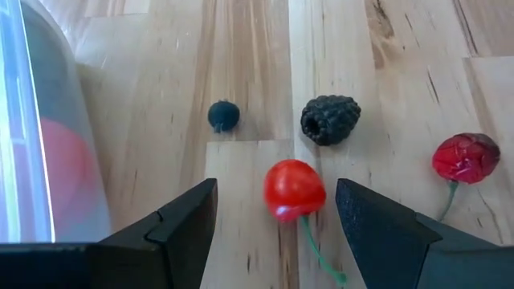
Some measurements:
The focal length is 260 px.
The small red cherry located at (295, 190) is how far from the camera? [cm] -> 10.6 centimeters
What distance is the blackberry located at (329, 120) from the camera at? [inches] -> 4.3 inches
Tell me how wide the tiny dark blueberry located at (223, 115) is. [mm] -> 15 millimeters
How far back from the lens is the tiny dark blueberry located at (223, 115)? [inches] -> 4.9 inches
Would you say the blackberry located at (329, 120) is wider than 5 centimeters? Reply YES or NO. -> NO
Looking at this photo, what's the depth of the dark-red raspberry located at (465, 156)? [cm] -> 10.2 centimeters
